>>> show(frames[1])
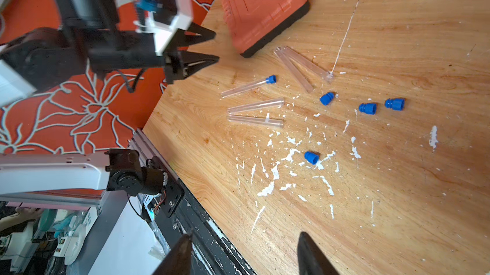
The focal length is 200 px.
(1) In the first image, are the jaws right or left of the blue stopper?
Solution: Left.
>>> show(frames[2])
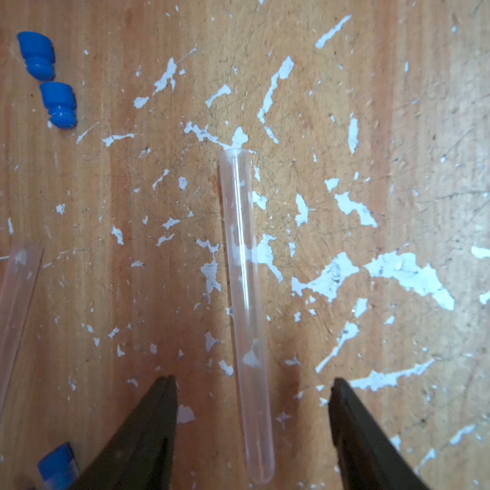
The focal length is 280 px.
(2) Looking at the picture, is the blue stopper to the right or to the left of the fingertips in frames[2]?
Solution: Left.
